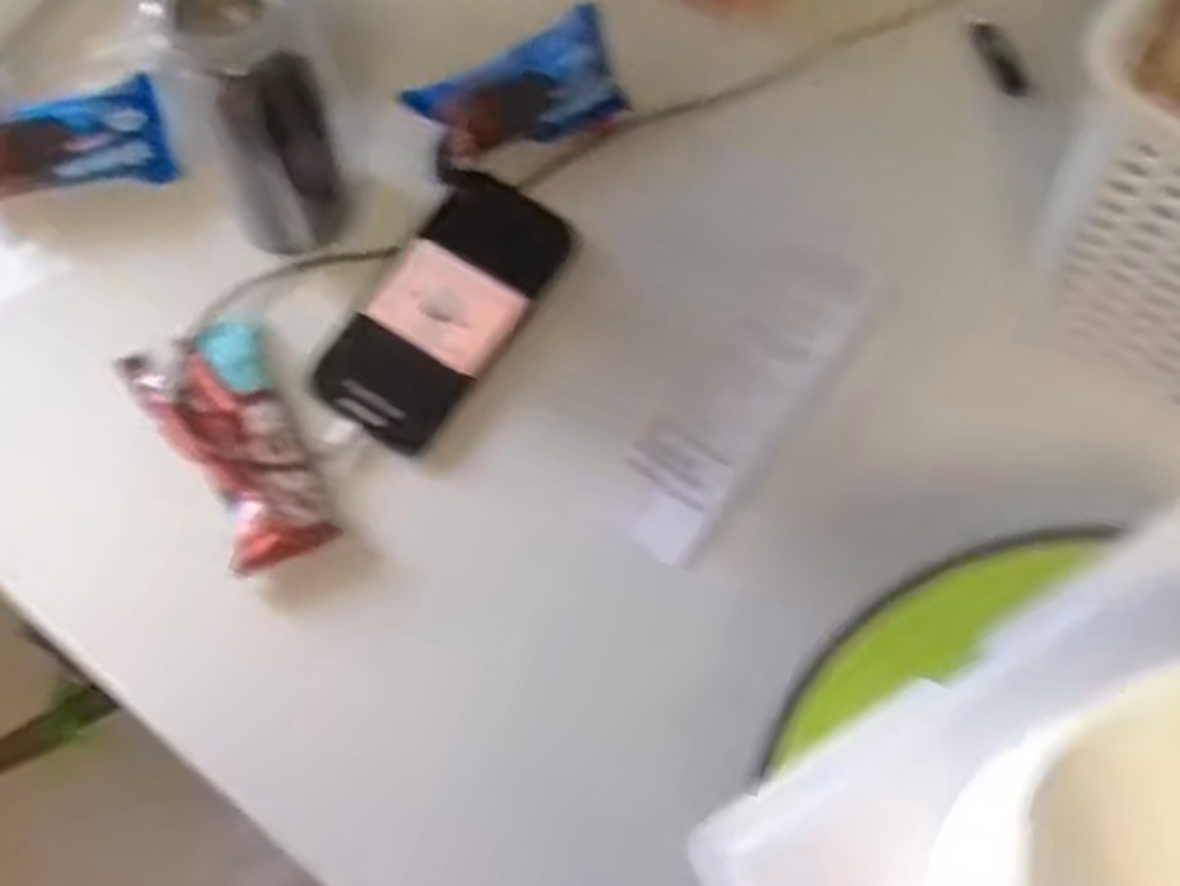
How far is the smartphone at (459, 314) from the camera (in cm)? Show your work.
Edge pixels: (527, 194), (359, 428)
True span parallel to the image plane ≈ 14.5 cm
Apparent span = √((527 - 359)² + (428 - 194)²) = 288 px
Focal length ≈ 1430 px
Depth = focal length × true span / apparent span = 1430 × 14.5 / 288 = 72.0 cm
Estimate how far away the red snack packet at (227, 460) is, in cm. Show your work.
Edge pixels: (178, 346), (300, 556)
True span parallel to the image plane ≈ 11.7 cm
Apparent span = √((300 - 178)² + (556 - 346)²) = 243 px
Depth = focal length × true span / apparent span = 1430 × 11.7 / 243 = 68.9 cm
